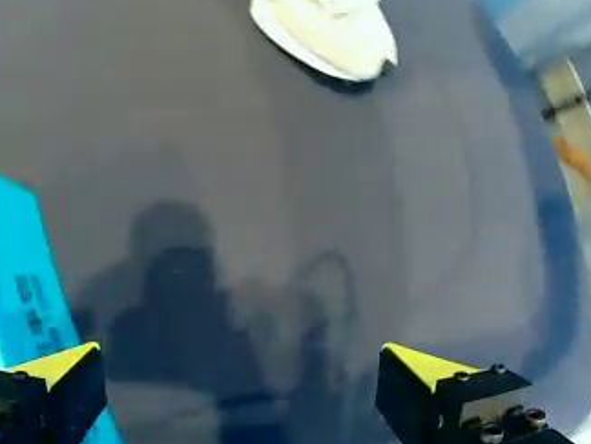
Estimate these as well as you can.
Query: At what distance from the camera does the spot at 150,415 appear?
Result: 29.5 cm
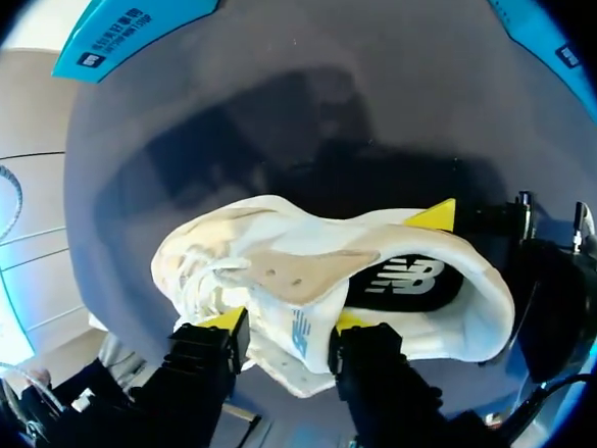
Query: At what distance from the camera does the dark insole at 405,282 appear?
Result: 14.3 cm
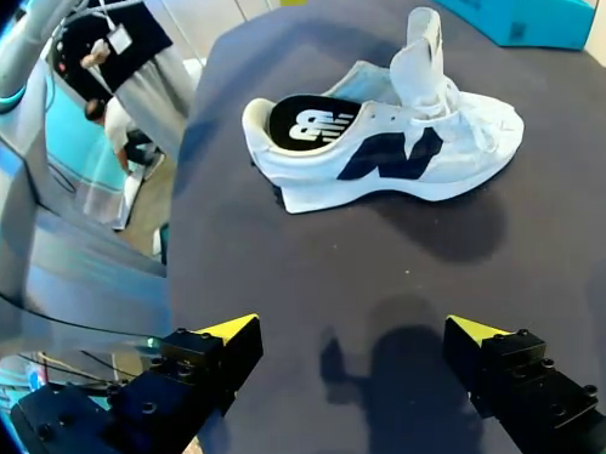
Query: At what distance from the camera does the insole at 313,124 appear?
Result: 22.9 cm
